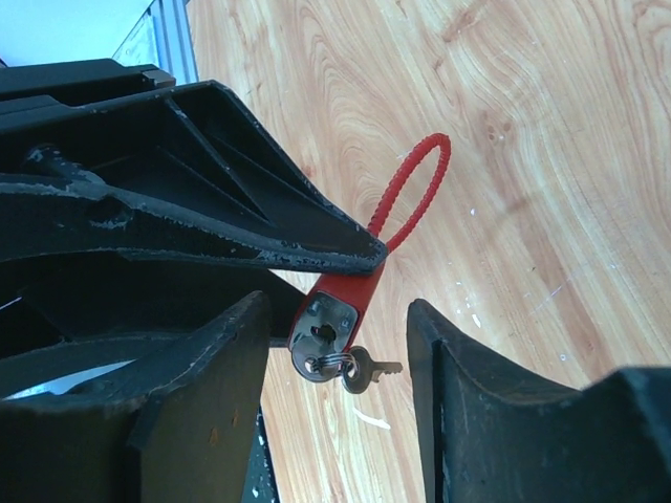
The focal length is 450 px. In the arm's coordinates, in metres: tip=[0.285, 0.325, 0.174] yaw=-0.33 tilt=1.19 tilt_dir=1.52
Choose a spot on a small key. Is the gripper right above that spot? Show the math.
Small key: pixel (364, 372)
Where the gripper would land: (337, 303)
Error right in the image ≈ 0.009 m
Error up in the image ≈ -0.021 m
Image right, in the arm's axes = (cos(yaw), sin(yaw)) = (cos(-0.33), sin(-0.33)) = (0.946, -0.324)
Image up, in the arm's axes = (-sin(yaw), cos(yaw)) = (0.324, 0.946)
Move = error right · image right + error up · image up = 0.009 · (0.946, -0.324) + (-0.021) · (0.324, 0.946) = (0.002, -0.023) m
Target = tip + move = (0.285, 0.325) + (0.002, -0.023) = (0.287, 0.302) m
Distance to move = √(0.002² + (-0.023)²) = 0.023 m
Lined up (within 0.02 m)? 0.023 ≥ 0.02, so no
